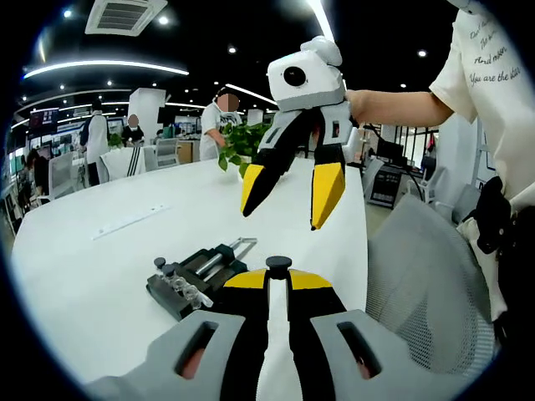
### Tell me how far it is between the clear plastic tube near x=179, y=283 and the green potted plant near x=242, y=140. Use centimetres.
66.3 centimetres

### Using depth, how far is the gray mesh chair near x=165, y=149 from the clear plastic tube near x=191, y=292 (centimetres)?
291.1 centimetres

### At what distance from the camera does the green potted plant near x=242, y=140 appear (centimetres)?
75.0 centimetres

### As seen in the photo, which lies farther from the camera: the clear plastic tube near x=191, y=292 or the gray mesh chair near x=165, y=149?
the gray mesh chair

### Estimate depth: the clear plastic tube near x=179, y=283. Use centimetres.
18.9 centimetres

